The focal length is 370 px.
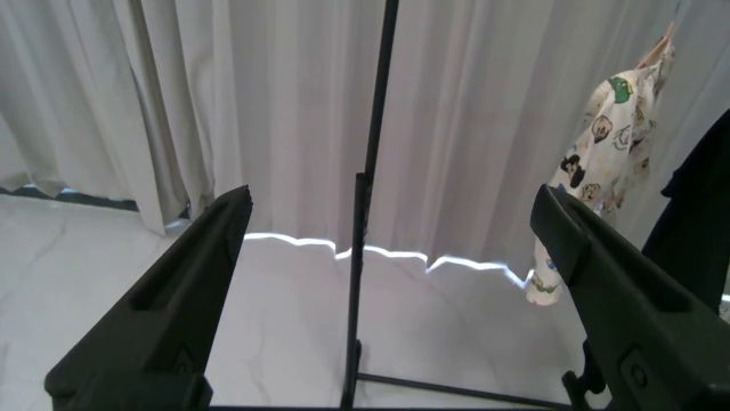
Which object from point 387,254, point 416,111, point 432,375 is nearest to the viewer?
point 432,375

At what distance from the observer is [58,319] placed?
1256 millimetres

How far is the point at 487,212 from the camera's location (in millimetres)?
1567

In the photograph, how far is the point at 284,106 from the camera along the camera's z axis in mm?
1428

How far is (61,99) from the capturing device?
1493 mm

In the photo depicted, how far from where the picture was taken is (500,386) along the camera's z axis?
118.6 cm

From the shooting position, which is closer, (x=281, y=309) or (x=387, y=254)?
(x=281, y=309)

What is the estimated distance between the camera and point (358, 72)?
133.8cm

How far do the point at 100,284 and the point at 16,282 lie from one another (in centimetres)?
30.8

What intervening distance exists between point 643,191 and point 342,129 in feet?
3.902

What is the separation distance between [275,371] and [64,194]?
4.885ft

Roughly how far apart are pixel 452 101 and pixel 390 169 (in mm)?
362

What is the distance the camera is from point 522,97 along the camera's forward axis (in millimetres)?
1322

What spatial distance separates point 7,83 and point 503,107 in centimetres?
200.9

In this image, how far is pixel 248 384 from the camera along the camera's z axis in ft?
3.679

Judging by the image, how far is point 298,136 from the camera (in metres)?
1.487

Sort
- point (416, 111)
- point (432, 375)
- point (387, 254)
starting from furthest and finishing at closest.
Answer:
point (387, 254)
point (416, 111)
point (432, 375)

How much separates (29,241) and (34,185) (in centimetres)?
34.9

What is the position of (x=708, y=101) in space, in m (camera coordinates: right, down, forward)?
(1.160, -0.371, 1.221)

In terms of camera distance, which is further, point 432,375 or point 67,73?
point 67,73

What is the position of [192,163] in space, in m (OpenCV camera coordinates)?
(-0.744, -0.203, 1.589)

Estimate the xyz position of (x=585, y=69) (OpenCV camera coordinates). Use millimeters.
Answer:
(743, -475, 1216)

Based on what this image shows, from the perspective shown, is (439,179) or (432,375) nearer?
(432,375)
